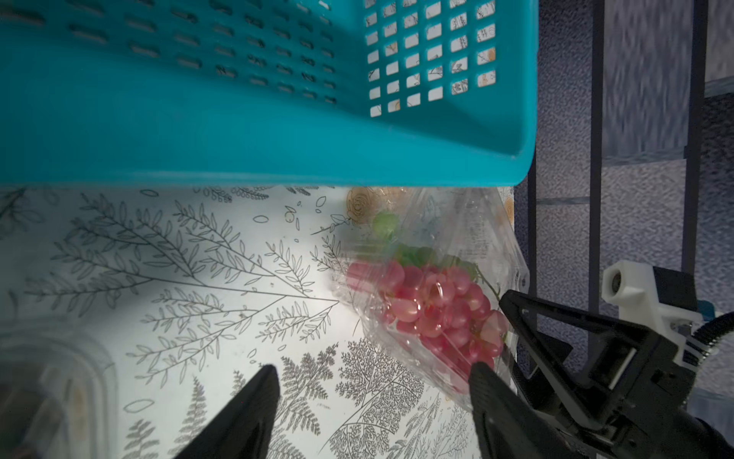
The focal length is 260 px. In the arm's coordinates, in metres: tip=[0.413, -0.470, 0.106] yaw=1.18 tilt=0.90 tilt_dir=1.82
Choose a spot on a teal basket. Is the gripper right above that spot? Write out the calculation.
Teal basket: at (314, 121)
Where the gripper would land: (276, 323)
Offset right in the picture ≈ -0.045 m, after correcting for the viewing angle (in raw pixels, the point is right of the landing spot)
Offset up in the picture ≈ 0.067 m
Picture right, in the arm's axes = (cos(yaw), sin(yaw)) = (cos(1.18), sin(1.18)) = (0.381, 0.925)
Picture up, in the arm's axes = (-sin(yaw), cos(yaw)) = (-0.925, 0.381)
Move = offset right * picture right + offset up * picture up = -0.045 * (0.381, 0.925) + 0.067 * (-0.925, 0.381) = (-0.079, -0.016) m
Target = tip + move = (0.413, -0.470) + (-0.079, -0.016) = (0.334, -0.486) m
Length of the move = sqrt((-0.079)^2 + (-0.016)^2) = 0.081 m
Lined up (within 0.02 m)? 0.081 >= 0.02, so no
